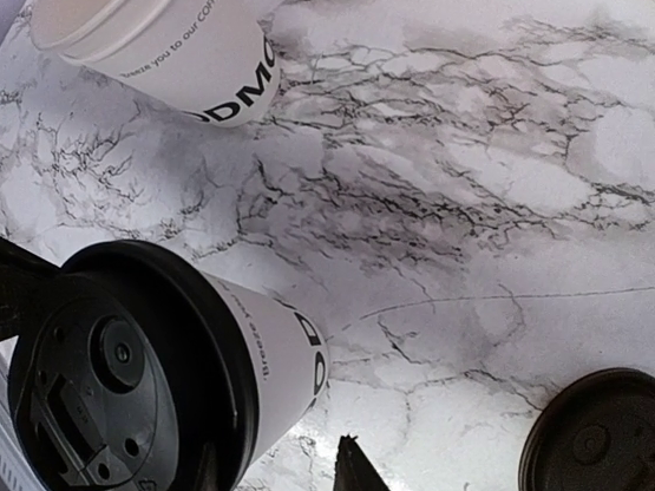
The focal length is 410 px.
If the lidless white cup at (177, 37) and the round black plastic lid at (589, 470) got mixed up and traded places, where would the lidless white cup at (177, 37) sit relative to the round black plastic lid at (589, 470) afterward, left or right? right
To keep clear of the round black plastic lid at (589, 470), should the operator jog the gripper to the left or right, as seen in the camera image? left
